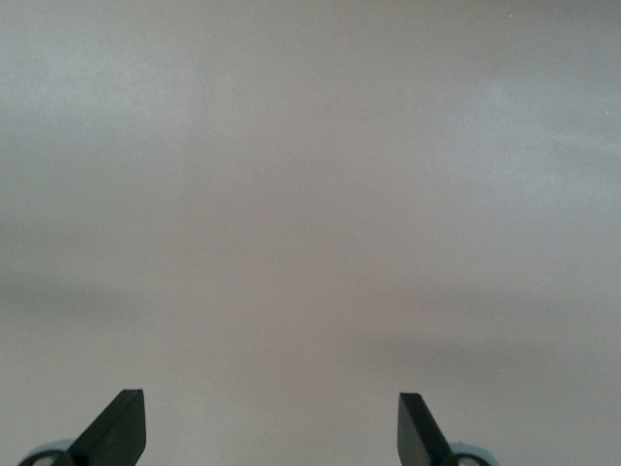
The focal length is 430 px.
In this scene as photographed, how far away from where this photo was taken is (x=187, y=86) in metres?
0.516

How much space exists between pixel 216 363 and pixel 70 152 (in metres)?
0.323

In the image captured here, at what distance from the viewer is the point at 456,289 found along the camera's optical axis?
56.0 cm

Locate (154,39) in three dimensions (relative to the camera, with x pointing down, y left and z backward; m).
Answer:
(-0.227, 0.183, -0.508)

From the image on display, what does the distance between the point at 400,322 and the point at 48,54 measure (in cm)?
54.2

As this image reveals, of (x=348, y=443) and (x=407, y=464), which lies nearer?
(x=407, y=464)

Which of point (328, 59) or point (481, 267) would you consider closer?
point (328, 59)

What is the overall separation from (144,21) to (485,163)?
0.443 m

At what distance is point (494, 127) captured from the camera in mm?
534

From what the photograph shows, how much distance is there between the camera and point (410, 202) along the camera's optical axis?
543mm

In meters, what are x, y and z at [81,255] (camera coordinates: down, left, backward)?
(0.029, 0.290, -0.539)

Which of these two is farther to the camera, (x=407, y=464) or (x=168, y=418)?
(x=168, y=418)

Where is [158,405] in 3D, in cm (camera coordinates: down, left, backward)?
(23.3, 20.5, -57.0)

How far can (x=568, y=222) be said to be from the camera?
552 millimetres

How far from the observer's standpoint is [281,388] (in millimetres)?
572

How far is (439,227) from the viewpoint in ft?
1.801

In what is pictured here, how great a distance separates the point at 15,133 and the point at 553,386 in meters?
0.767

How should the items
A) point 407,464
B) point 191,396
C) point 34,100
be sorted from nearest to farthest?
point 407,464 < point 34,100 < point 191,396

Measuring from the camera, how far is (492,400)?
22.92 inches

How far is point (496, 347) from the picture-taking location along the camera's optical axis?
1.877 ft

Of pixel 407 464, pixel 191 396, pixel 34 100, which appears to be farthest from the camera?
pixel 191 396

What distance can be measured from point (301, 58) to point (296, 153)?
0.111 m

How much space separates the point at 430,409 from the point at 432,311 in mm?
140
